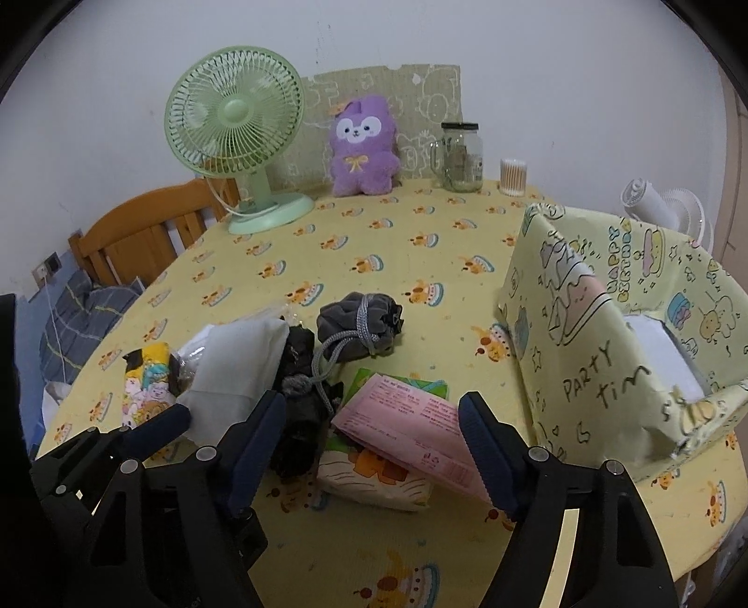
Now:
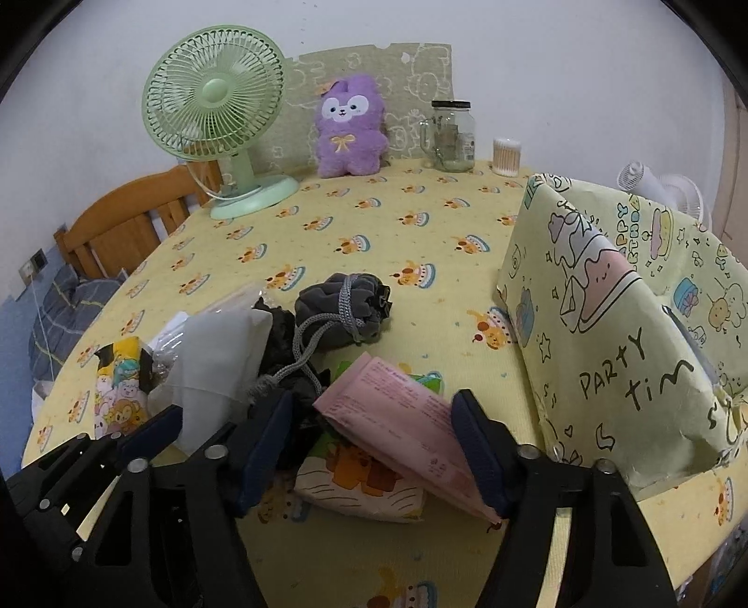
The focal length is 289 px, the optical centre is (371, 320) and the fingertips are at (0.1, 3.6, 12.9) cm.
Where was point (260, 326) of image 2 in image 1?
[275, 335]
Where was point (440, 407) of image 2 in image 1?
[448, 410]
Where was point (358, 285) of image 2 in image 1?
[374, 304]
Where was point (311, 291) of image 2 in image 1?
[331, 308]
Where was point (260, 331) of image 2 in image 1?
[276, 339]
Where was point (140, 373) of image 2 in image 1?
[169, 377]
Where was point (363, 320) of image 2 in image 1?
[378, 335]
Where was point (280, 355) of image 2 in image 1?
[306, 365]
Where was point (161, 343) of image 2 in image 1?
[189, 350]
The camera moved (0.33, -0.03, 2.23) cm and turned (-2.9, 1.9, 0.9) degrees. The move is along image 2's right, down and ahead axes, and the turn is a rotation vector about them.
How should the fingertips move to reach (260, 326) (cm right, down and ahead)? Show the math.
In image 1: (275, 335)
Lens distortion: too large to triangulate
Estimated depth ≈ 14.0 cm
Right of the camera ≈ -5.7 cm
Down from the camera ≈ 0.3 cm
From the fingertips = (right, down, depth) - fingertips = (-5.7, 0.3, 14.0) - (0.1, 3.6, 12.9) = (-5.8, -3.3, 1.1) cm
Between the fingers? no
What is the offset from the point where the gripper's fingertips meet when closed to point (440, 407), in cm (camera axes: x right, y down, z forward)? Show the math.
In image 1: (448, 410)
Lens distortion: too large to triangulate
Estimated depth ≈ 11.5 cm
Right of the camera ≈ 2.9 cm
Down from the camera ≈ 3.6 cm
From the fingertips = (right, down, depth) - fingertips = (2.9, 3.6, 11.5) - (0.1, 3.6, 12.9) = (2.8, 0.0, -1.4) cm
Between the fingers? maybe
